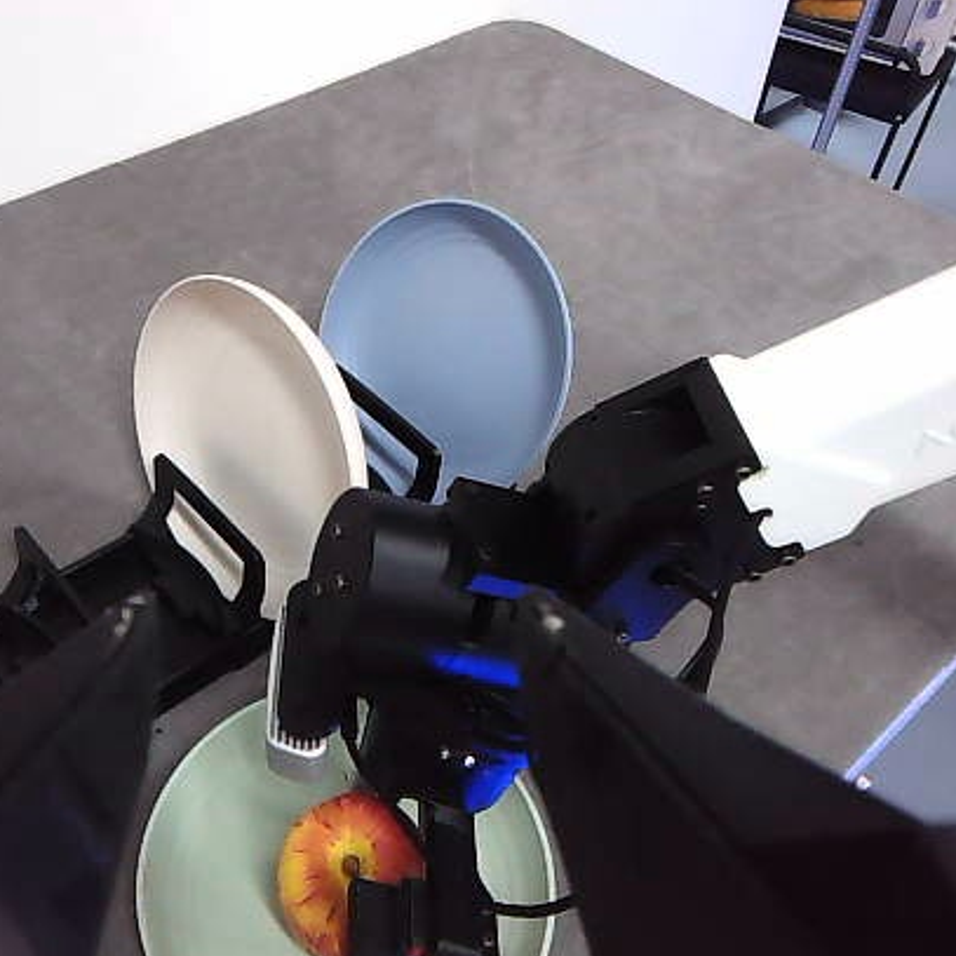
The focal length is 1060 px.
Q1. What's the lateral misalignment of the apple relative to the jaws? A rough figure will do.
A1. right: 5 millimeters

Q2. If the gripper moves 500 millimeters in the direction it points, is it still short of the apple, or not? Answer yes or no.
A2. no

